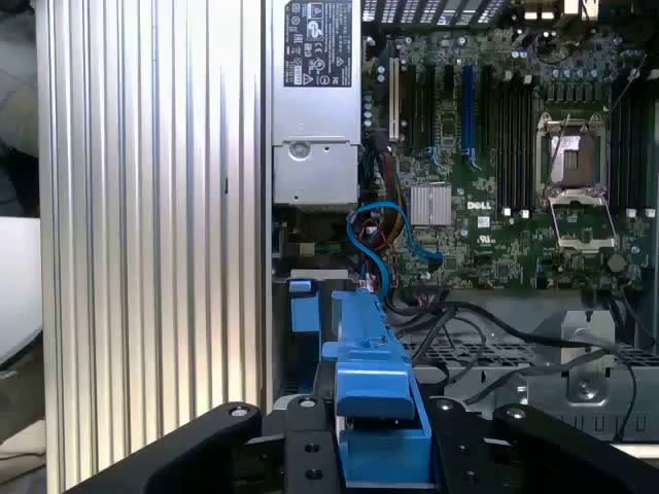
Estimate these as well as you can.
Tell me the distance from the viewpoint to the spot at pixel (310, 291). Give it in centimetres. Number only.

31.7

Depth estimate for the spot at pixel (495, 393), please. Give it in centimetres. Number only.

36.8

distance camera the spot at pixel (371, 103)
Give it in centimetres. Number only.

44.3

Please tell me the depth of the spot at pixel (564, 60) as seen from the camera. Give it in centimetres. Number only.

44.2

What's the depth of the spot at pixel (101, 394) in this frame? Give it in centimetres. Number only.

47.2

Would the spot at pixel (43, 281) be more than 100 centimetres from the camera in this shot? True or false?

False.

What is the distance between the camera and the spot at pixel (242, 321)? Give it in centimetres. Number only.

47.3

